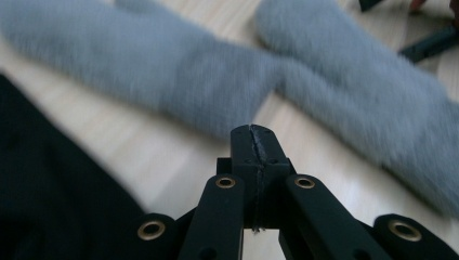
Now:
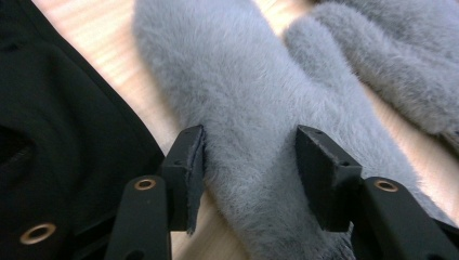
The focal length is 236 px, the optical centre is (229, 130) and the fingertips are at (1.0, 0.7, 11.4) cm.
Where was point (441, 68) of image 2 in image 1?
[373, 112]
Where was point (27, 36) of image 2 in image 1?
[24, 131]
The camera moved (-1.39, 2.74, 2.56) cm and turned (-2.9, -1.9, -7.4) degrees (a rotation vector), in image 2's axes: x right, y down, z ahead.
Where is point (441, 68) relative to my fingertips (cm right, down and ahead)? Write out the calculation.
Match in image 1: (373, 112)
Lens distortion: small
With the camera's turn undone = (373, 112) rotated by (2.9, 1.9, 7.4) degrees = (386, 119)
Parallax in x = 386 - 441 = -55 px
Pixels from centre = 386 - 229 = 157 px
Depth = (focal length * move right - pixels from centre * move ahead) / parallax = (236 * (-1.39) - 157 * 2.56) / (-55) = (-328.04 - 401.92) / (-55) = -729.96 / (-55) = 13.3 cm
Right of the camera ≈ 12.1 cm
Down from the camera ≈ -3.5 cm
From the fingertips = (right, down, depth) - fingertips = (12.1, -3.5, 13.3) - (1.0, 0.7, 11.4) = (11.1, -4.2, 1.9) cm
Would the fingertips close on that exact spot? no
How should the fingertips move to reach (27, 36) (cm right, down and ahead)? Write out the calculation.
Match in image 1: (24, 131)
Lens distortion: small
With the camera's turn undone = (24, 131) rotated by (2.9, 1.9, 7.4) degrees = (39, 94)
Parallax in y = 94 - 36 = 58 px
Pixels from centre = 94 - 130 = -36 px
Depth = (focal length * move down - pixels from centre * move ahead) / parallax = (236 * 2.74 - (-36) * 2.56) / 58 = (646.64 - (-92.16)) / 58 = 738.8 / 58 = 12.7 cm
Right of the camera = (x - centre x) * depth / focal length = (27 - 229) * 12.7 / 236 = -10.9 cm
Down from the camera = (y - centre y) * depth / focal length = (36 - 130) * 12.7 / 236 = -5.1 cm
From the fingertips = (right, down, depth) - fingertips = (-10.9, -5.1, 12.7) - (1.0, 0.7, 11.4) = (-11.9, -5.8, 1.3) cm
Would the fingertips close on that exact spot? no
